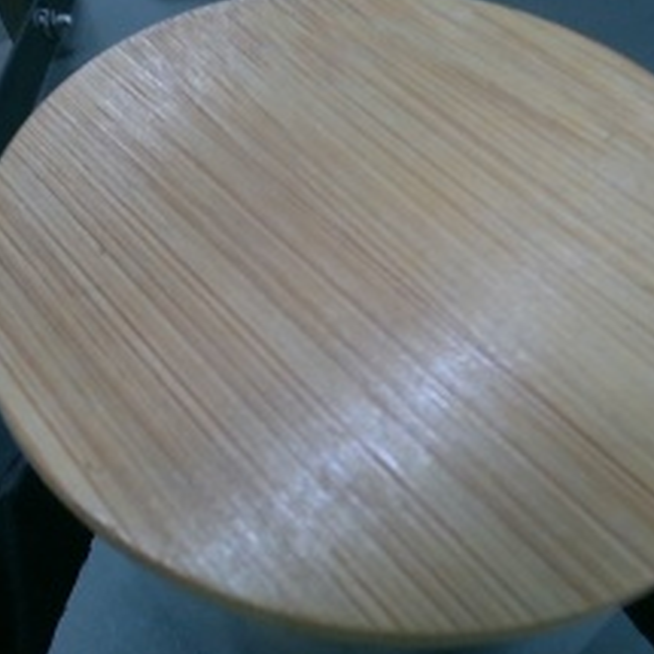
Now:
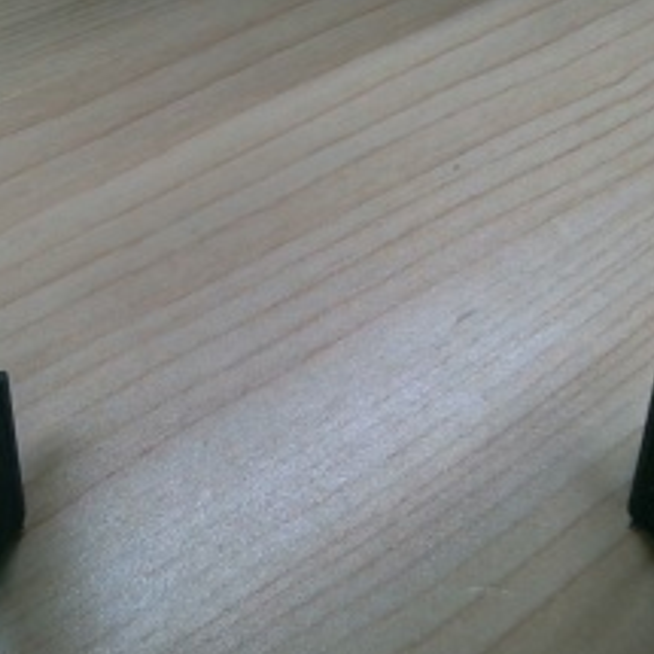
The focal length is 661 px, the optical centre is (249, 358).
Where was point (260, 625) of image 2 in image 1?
out of view
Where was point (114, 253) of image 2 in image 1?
out of view
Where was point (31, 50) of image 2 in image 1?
out of view
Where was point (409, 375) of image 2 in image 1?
out of view
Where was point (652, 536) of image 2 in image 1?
on the gripper
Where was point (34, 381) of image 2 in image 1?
out of view
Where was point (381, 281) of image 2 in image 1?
out of view
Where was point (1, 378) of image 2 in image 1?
on the gripper
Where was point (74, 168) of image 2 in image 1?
out of view
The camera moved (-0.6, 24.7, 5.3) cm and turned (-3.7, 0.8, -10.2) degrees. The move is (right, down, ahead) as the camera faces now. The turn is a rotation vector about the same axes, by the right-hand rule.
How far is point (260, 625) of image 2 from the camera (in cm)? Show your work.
Same point in image 1: out of view, so can't triangulate
Depth by eye: about 8.7 cm
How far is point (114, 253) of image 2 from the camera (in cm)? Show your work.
Same point in image 1: out of view, so can't triangulate
Depth by eye: about 11.4 cm
